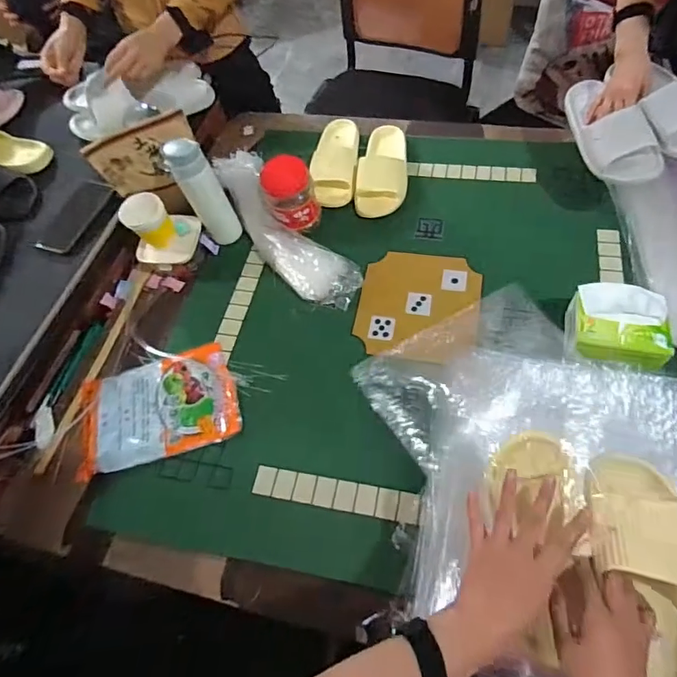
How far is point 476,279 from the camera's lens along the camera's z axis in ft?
2.646

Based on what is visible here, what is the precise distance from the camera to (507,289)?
2.311 feet

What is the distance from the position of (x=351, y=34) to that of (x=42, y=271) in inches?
43.61

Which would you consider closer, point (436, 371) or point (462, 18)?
point (436, 371)

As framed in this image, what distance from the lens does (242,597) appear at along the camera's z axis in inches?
26.57

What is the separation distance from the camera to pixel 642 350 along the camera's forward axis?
2.013 feet

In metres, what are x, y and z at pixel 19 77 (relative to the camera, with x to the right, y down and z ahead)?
(-0.703, -0.585, 1.045)

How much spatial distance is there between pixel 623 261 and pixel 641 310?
0.518 feet

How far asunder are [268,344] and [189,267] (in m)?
0.242

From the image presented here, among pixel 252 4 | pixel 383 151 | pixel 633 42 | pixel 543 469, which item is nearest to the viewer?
pixel 543 469

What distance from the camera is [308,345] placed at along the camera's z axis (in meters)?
0.804

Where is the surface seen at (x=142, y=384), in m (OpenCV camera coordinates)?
(-0.320, 0.069, 0.824)

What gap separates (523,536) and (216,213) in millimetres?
712

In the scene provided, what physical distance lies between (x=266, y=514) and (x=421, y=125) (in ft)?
2.680

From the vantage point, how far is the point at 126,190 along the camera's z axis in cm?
85.6

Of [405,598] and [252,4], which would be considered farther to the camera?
[252,4]

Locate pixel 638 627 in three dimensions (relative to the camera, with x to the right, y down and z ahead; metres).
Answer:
(0.279, 0.265, 0.444)

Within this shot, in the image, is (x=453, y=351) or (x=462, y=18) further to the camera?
(x=462, y=18)

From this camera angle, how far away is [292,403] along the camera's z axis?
2.522ft

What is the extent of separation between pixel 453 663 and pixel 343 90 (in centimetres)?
143.6

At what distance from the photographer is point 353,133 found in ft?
3.203

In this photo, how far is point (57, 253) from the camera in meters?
0.846

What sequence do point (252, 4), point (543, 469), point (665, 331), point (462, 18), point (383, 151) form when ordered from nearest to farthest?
point (543, 469) → point (665, 331) → point (383, 151) → point (462, 18) → point (252, 4)
